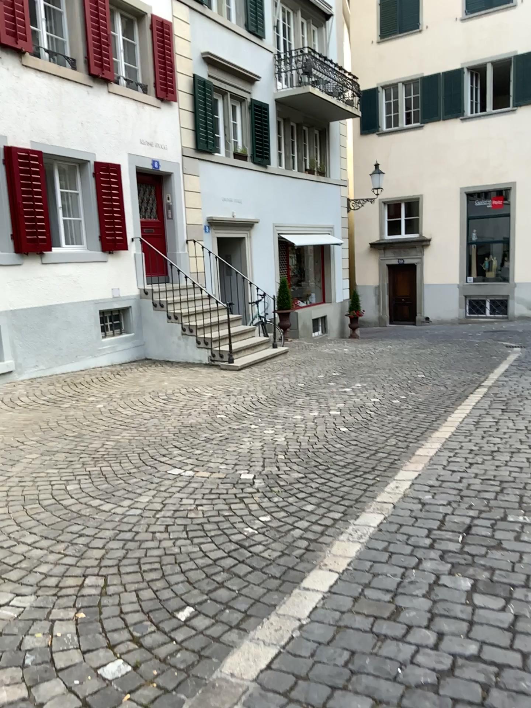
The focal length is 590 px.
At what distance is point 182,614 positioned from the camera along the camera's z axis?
7.98 ft

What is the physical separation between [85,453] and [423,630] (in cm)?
314

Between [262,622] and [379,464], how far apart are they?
2167 millimetres

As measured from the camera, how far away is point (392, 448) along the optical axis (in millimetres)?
4730

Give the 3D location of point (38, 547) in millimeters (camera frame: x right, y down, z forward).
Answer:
(-1175, 1009, 3031)

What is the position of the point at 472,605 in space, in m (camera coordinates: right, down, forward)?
(0.85, 1.05, 2.42)

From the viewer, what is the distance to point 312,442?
16.3ft

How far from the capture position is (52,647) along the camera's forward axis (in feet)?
7.21

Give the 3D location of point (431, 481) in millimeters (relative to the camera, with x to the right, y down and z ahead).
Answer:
(1108, 870, 3953)

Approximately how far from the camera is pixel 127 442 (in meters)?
4.96

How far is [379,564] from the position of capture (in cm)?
282

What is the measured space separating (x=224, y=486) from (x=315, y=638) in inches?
70.9

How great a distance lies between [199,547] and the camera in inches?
121

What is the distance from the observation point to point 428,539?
10.1 ft

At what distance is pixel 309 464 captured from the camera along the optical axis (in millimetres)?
4395

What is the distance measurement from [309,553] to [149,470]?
1699mm

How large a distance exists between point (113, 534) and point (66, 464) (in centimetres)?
134
